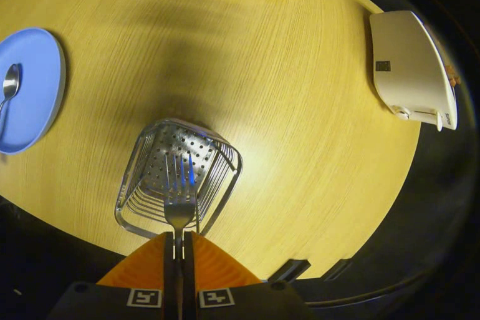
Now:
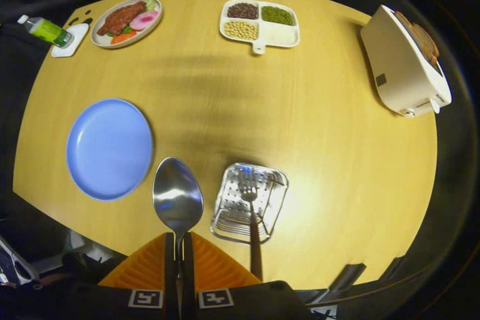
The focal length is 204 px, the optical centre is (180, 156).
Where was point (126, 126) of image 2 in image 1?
[40, 62]
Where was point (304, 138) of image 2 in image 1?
[271, 100]
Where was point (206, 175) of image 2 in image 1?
[127, 128]
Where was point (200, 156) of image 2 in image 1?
[123, 103]
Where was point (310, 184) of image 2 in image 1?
[266, 160]
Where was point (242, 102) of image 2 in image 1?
[197, 39]
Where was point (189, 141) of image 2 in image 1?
[113, 82]
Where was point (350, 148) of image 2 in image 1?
[325, 126]
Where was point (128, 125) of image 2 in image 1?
[43, 60]
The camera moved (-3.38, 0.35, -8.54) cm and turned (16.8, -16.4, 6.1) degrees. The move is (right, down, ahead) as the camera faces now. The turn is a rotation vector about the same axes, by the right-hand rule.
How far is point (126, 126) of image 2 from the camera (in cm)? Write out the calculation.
Same point in image 1: (40, 62)
Lens distortion: too large to triangulate
Estimated depth: about 37.4 cm
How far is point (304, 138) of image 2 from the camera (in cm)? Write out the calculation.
Same point in image 1: (271, 100)
Lens distortion: too large to triangulate
Estimated depth: about 27.6 cm
